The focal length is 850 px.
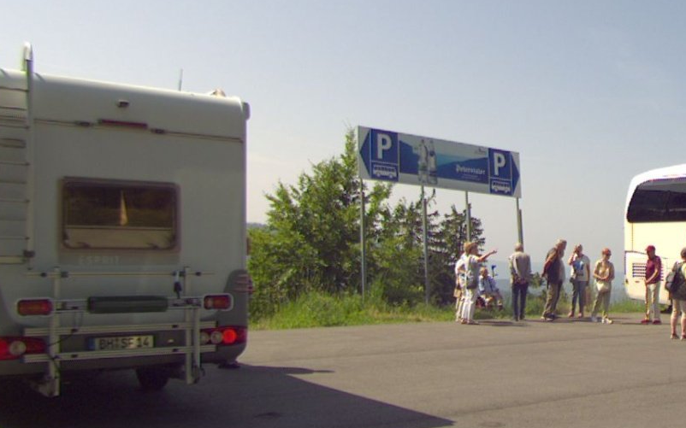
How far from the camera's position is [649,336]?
46.6 ft

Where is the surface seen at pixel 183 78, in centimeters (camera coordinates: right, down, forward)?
(-144, -122, 852)

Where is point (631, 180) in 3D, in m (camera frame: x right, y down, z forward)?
(7.45, -0.87, 21.16)

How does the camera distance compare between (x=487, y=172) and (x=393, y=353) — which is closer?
(x=393, y=353)

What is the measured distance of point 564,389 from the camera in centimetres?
884

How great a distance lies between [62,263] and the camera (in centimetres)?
752

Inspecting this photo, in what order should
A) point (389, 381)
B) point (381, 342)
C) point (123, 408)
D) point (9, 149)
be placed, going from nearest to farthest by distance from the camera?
point (9, 149) → point (123, 408) → point (389, 381) → point (381, 342)

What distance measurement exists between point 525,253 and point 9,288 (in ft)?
41.4

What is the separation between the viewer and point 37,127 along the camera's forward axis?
749 centimetres

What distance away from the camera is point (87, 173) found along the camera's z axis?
765 cm

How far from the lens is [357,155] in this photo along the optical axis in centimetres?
2063

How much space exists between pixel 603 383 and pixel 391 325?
7.75 m

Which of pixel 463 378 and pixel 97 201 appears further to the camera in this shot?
pixel 97 201

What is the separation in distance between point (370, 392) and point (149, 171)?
313 centimetres

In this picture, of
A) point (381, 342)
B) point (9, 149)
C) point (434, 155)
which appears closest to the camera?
point (9, 149)

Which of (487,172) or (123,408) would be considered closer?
(123,408)

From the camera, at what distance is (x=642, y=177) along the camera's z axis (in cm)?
2076

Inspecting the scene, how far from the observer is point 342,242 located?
22878mm

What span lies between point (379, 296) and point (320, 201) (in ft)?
9.53

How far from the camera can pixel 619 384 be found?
9134 millimetres

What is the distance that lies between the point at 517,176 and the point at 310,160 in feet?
18.3

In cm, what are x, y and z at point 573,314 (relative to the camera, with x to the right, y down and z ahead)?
(526, 223, 1887)

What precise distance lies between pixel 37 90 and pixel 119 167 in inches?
32.6
